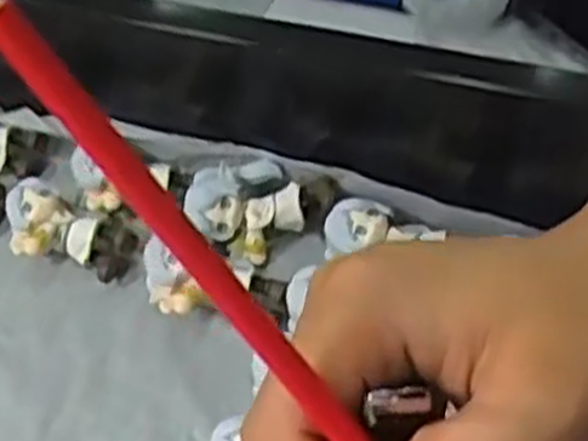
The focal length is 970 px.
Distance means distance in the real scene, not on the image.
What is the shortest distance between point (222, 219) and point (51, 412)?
10.4 centimetres

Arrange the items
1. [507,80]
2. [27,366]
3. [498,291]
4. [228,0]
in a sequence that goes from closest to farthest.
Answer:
[498,291], [507,80], [27,366], [228,0]

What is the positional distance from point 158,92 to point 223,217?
0.083m

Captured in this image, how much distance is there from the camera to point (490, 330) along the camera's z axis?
0.194m

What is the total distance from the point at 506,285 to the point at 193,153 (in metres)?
0.247

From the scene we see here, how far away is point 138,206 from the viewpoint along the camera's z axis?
6.58 inches

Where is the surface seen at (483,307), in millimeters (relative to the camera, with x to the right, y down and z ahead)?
(38, 17, 196)

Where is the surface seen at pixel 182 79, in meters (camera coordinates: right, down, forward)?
(-0.052, -0.065, 0.448)

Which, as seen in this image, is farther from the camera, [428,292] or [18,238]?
[18,238]

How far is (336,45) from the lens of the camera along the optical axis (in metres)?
0.378

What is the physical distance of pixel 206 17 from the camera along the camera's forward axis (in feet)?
1.241

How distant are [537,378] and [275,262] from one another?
233mm

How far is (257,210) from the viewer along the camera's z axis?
401 millimetres

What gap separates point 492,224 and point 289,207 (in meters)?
0.083

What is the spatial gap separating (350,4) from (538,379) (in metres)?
0.350

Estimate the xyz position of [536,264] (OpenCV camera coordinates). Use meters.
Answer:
(0.053, 0.010, 0.213)

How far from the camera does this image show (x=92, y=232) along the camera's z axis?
15.95 inches

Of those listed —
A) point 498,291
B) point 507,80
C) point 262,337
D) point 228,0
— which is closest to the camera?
point 262,337

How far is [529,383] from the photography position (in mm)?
186

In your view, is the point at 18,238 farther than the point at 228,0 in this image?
No

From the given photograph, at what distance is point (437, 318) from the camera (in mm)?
195

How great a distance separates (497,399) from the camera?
0.607 ft

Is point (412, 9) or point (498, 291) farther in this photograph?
point (412, 9)
